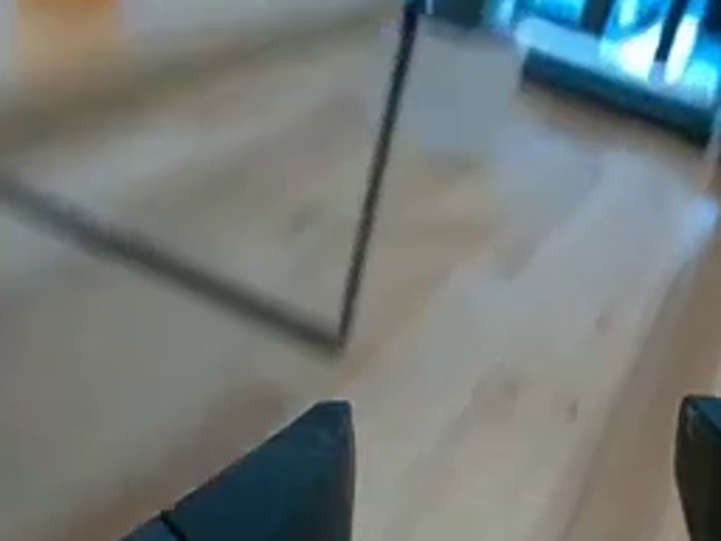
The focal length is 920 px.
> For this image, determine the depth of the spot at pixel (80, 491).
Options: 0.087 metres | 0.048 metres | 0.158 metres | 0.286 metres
0.286 metres
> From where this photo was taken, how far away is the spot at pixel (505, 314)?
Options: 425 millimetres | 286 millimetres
425 millimetres
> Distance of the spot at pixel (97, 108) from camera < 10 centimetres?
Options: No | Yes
No
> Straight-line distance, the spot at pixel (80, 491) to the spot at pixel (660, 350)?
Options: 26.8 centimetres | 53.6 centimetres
26.8 centimetres
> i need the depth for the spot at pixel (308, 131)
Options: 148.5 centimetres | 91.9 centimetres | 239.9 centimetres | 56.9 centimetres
56.9 centimetres
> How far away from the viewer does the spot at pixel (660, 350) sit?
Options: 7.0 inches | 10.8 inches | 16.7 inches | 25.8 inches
16.7 inches
